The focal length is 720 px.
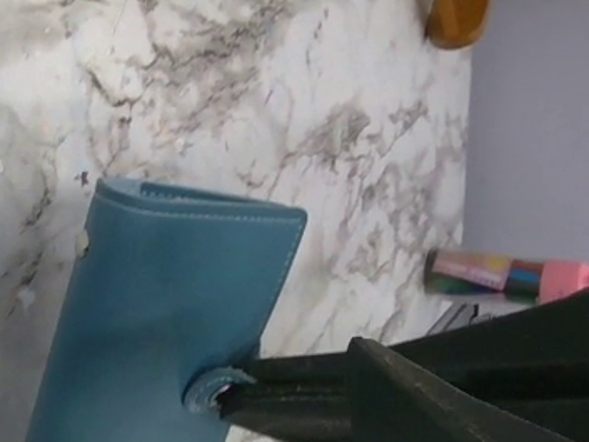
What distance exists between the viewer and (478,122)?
2.595ft

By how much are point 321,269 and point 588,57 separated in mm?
431

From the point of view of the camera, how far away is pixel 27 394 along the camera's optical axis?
224 mm

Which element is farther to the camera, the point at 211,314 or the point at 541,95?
the point at 541,95

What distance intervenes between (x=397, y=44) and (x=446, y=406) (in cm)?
46.3

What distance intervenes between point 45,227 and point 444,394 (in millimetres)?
155

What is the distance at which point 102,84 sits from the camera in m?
0.249

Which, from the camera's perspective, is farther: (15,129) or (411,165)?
(411,165)

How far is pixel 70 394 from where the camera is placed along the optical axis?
0.169 metres

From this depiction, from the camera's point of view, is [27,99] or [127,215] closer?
[127,215]

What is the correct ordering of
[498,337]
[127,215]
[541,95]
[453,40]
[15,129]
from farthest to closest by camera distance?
[541,95] > [453,40] > [15,129] > [498,337] > [127,215]

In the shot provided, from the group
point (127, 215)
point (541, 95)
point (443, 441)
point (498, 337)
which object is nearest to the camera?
point (443, 441)

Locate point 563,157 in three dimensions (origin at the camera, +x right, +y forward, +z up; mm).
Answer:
(257, 767, 60)

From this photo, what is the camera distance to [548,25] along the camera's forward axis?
29.61 inches

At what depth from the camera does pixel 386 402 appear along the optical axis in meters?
0.126

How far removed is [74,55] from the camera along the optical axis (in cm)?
23.4

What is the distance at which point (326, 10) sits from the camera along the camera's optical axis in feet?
1.382

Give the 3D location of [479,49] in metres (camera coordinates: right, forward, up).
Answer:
(0.180, 0.779, 0.171)

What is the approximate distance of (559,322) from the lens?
0.185 m

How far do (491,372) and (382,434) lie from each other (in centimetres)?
6.6

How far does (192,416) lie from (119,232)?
67mm

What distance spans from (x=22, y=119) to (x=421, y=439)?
159 mm

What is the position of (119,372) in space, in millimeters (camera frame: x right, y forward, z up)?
(-44, 176, -38)
